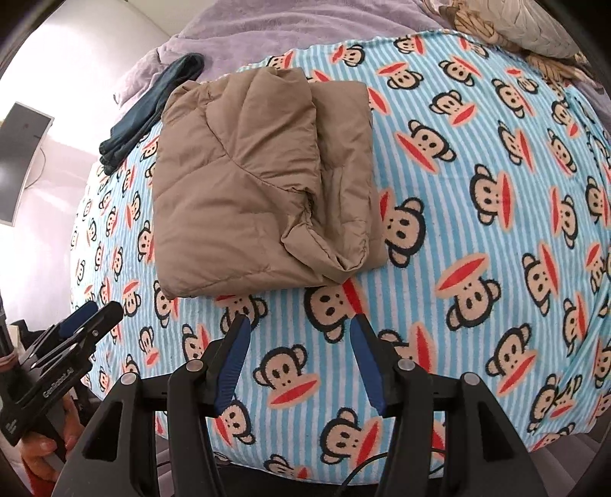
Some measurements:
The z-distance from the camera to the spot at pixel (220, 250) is 0.20 m.
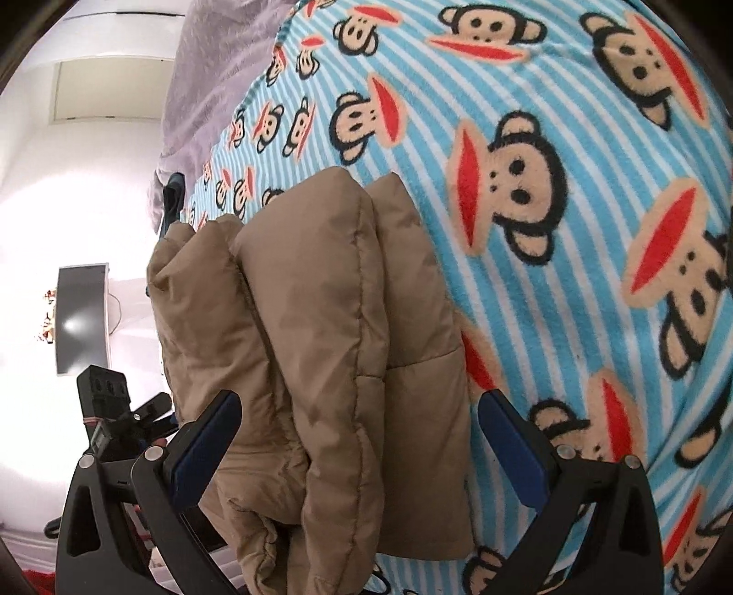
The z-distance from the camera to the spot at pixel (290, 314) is 0.10 m.
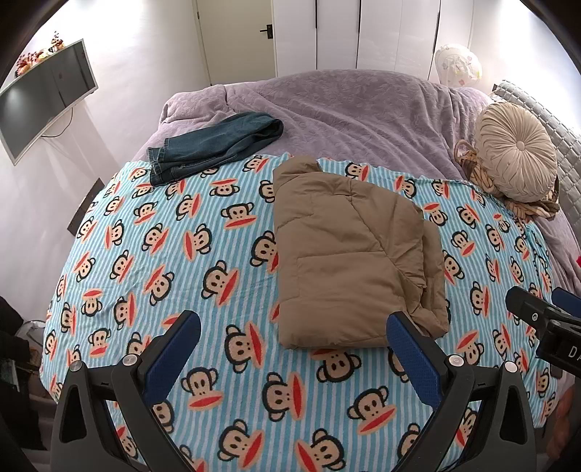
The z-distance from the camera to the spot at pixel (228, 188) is 0.54 m.
